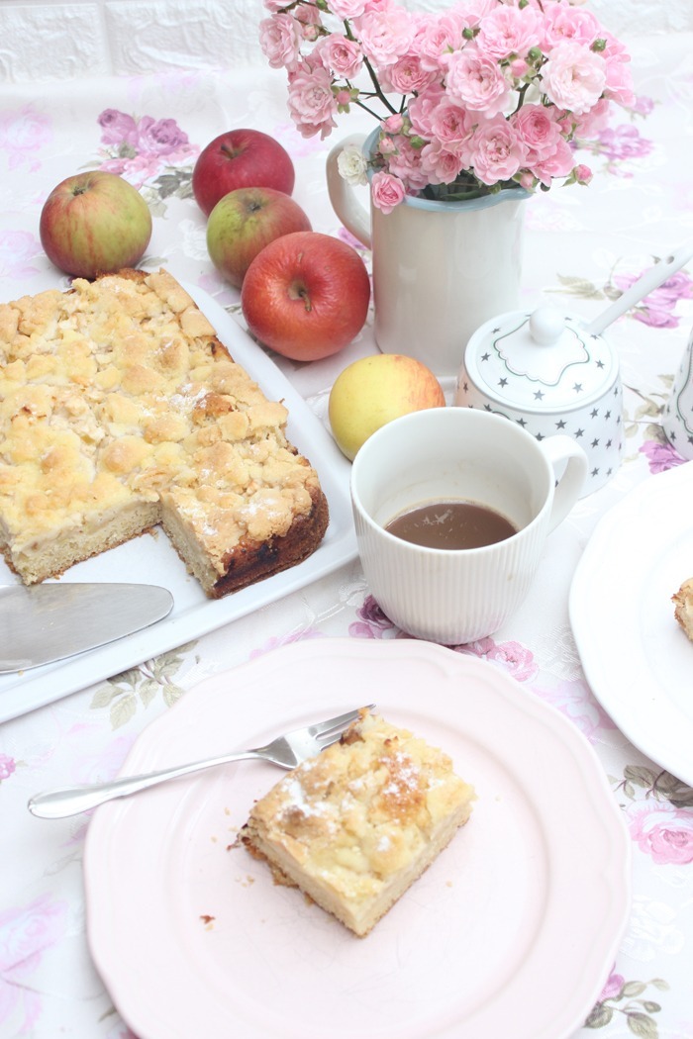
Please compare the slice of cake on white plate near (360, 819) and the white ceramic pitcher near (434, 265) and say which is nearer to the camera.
the slice of cake on white plate
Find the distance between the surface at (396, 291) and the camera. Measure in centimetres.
I'd estimate 82.1 cm.
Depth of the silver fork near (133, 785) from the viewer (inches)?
Roughly 25.4 in from the viewpoint.
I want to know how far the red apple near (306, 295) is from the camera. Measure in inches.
Roughly 32.8 in from the viewpoint.
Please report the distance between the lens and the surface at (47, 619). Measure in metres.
0.721 m.
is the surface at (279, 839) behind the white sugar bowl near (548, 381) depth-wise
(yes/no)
No.
